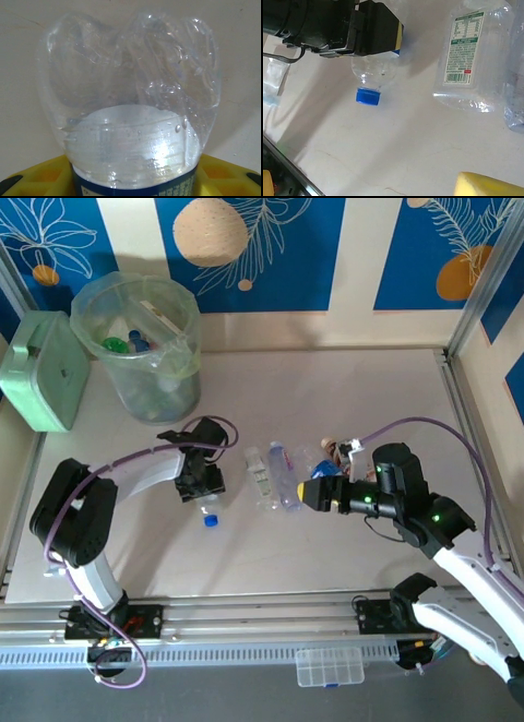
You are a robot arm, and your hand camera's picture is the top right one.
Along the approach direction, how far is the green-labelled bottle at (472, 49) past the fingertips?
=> Approximately 6.7 inches.
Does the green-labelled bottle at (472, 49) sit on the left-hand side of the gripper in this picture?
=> No.
